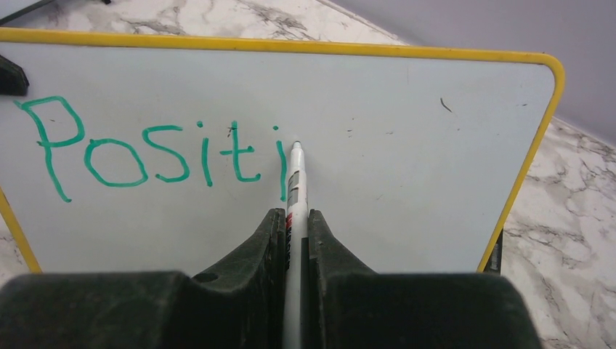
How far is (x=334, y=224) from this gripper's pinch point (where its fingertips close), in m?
0.084

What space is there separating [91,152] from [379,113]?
16.9cm

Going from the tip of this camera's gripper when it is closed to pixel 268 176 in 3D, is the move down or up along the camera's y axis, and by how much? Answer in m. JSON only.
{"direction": "up", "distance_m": 0.019}

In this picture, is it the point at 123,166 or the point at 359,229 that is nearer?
the point at 123,166

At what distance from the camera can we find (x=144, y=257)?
0.717 ft

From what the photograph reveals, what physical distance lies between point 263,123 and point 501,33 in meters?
0.450

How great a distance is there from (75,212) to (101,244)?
0.028m

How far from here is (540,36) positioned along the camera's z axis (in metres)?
0.439

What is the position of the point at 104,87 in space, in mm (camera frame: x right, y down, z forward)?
(-107, -46, 162)

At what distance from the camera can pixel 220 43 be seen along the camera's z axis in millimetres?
160

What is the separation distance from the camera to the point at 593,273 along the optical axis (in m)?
0.410

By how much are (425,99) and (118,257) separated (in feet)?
0.749

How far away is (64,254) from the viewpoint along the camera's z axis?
0.683ft

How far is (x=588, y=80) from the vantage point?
456 mm

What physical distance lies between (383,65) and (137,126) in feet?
0.465

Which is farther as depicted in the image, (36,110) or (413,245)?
(413,245)

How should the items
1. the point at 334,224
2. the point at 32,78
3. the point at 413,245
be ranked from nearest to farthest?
1. the point at 32,78
2. the point at 334,224
3. the point at 413,245

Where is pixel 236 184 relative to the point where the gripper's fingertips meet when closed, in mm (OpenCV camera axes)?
(-42, -14, 52)

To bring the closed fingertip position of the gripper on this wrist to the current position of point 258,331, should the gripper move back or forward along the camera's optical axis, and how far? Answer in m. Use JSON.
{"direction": "back", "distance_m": 0.082}

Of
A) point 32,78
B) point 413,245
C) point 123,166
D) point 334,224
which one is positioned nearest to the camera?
point 32,78

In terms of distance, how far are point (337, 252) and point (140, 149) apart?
14.4 cm

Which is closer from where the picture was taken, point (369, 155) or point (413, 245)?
point (369, 155)

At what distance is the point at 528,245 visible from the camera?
413 millimetres

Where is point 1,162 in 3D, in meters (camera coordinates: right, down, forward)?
(-0.172, -0.008, 0.173)

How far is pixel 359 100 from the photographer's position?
185mm

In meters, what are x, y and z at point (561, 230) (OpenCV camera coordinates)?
(0.347, 0.073, 0.430)

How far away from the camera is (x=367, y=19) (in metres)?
0.537
